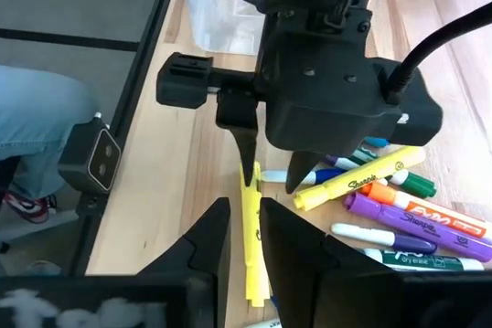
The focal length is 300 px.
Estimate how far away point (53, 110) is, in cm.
48.0
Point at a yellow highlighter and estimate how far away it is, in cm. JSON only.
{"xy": [256, 273], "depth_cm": 22.9}
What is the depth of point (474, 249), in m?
0.242
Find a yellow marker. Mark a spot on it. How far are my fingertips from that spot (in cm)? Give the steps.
Where the fingertips would meet: at (252, 212), depth ≈ 10.9 cm
Yellow marker: at (409, 155), depth ≈ 25.9 cm
Ahead = object depth - fingertip depth = 25.9 - 10.9 = 15.0 cm
Right of the fingertips ≈ 15.2 cm
Down from the fingertips ≈ -2.4 cm
Distance = √(ahead² + right² + down²) = √(15.0² + 15.2² + (-2.4)²) = 21.5 cm
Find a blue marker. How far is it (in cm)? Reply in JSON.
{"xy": [272, 176], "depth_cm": 27.5}
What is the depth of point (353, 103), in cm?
13.1
